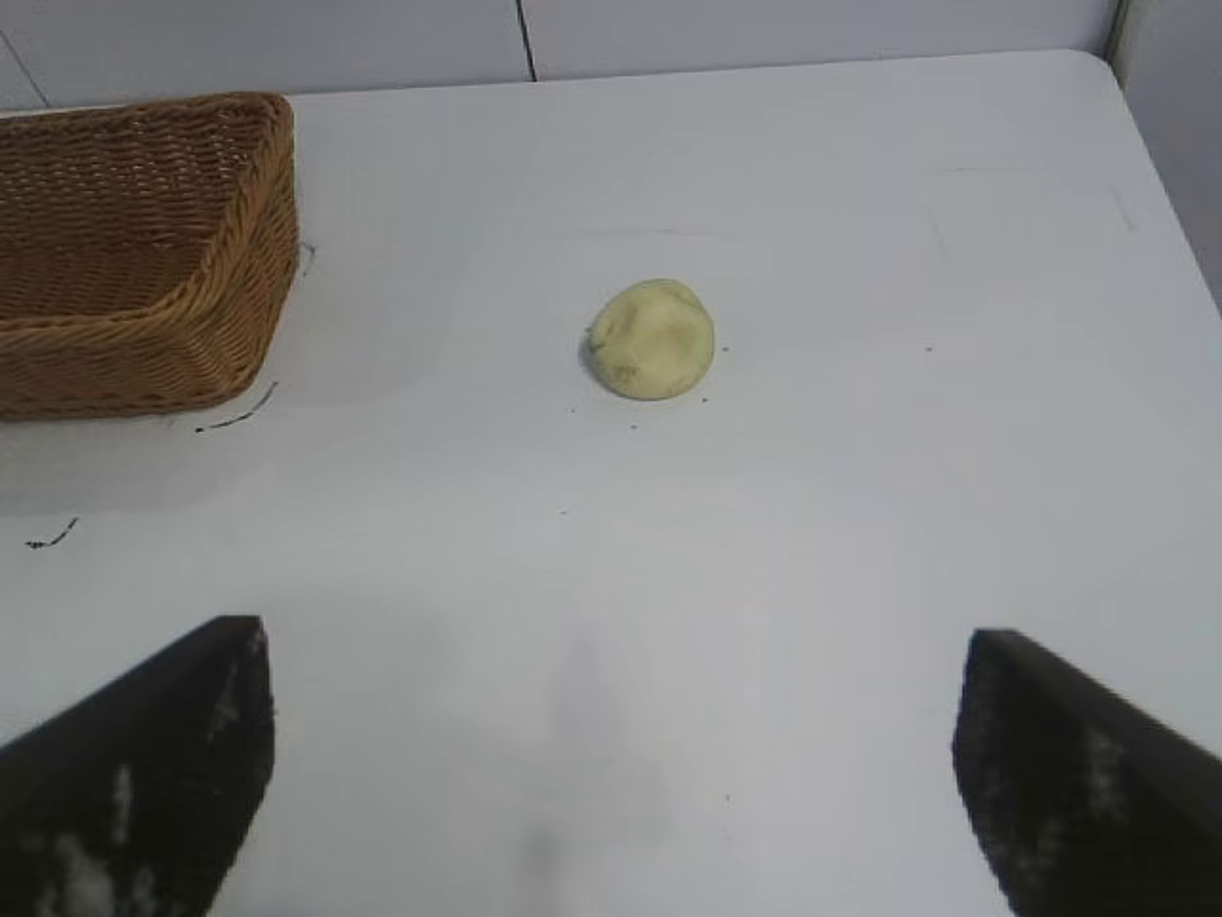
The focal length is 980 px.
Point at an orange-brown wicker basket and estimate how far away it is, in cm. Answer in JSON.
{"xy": [115, 344], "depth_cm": 44.6}
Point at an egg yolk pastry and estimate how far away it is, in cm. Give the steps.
Pixel: (650, 339)
Edges: (583, 340), (715, 340)
Size in pixels = 715 − 583 = 132 px
Real size ≈ 6.7 cm
Distance = focal length × real size ÷ size in pixels = 980 × 6.7 ÷ 132 = 49.7 cm
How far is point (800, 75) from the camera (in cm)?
69.0
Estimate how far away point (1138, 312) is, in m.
0.502
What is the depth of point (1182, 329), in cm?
49.2
